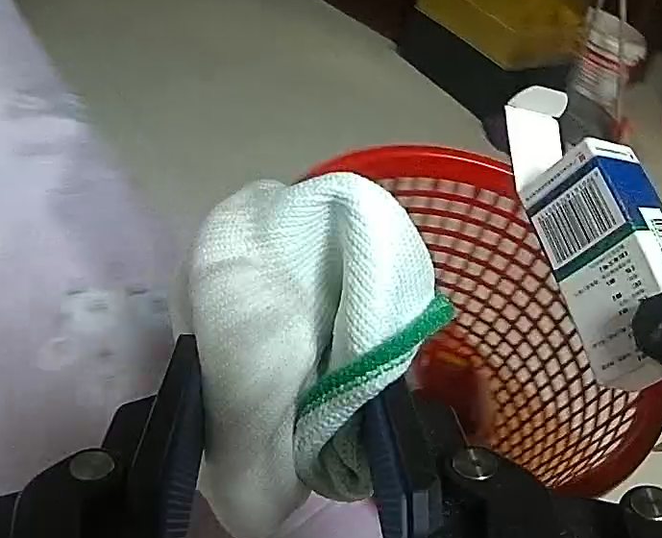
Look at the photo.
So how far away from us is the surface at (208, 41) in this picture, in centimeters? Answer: 195.7 cm
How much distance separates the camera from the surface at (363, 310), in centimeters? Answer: 9.9 cm
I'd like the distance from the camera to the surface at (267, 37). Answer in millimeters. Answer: 2041 mm
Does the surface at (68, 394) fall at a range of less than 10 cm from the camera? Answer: no
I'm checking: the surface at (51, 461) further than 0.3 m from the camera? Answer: no
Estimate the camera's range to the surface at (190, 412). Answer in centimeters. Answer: 9.7 cm
